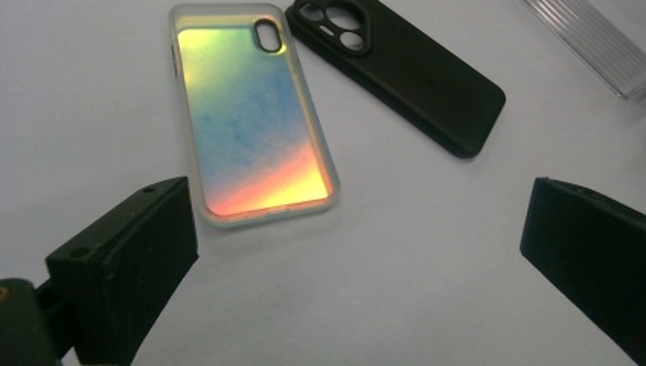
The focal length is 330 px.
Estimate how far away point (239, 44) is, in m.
0.217
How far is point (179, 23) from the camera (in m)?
0.212
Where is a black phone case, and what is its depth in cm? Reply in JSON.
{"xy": [442, 95], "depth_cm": 23.1}
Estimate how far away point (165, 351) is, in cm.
13.8
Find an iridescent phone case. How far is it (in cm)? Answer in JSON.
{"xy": [262, 176], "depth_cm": 18.3}
